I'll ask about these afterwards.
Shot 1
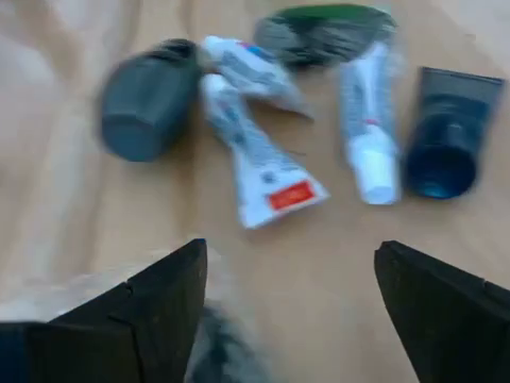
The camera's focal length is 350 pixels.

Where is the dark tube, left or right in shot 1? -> Right.
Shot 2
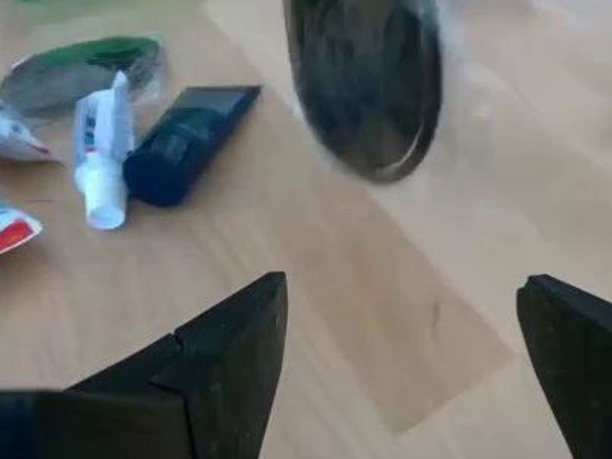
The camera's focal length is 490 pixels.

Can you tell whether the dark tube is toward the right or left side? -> Left.
